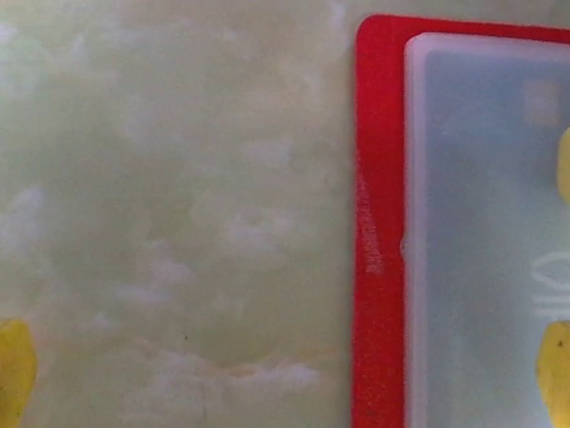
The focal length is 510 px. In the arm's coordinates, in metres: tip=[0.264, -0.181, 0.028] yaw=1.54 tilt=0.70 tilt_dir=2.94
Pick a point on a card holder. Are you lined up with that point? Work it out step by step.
Card holder: pixel (380, 235)
Spot straight below the gripper: (274, 306)
Error right in the image ≈ 0.024 m
Error up in the image ≈ 0.016 m
Image right, in the arm's axes = (cos(yaw), sin(yaw)) = (cos(1.54), sin(1.54)) = (0.031, 1.000)
Image up, in the arm's axes = (-sin(yaw), cos(yaw)) = (-1.000, 0.031)
Move = error right · image right + error up · image up = 0.024 · (0.031, 1.000) + 0.016 · (-1.000, 0.031) = (-0.015, 0.024) m
New position = tip + move = (0.264, -0.181) + (-0.015, 0.024) = (0.249, -0.157) m
Distance to move = √((-0.015)² + 0.024²) = 0.028 m
Lined up (within 0.02 m)? 0.028 ≥ 0.02, so no
